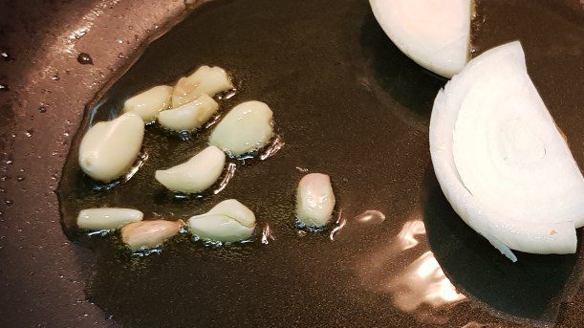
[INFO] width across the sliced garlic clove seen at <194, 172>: 11mm
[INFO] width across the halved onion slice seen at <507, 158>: 42mm
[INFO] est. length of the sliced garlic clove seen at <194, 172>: 22mm
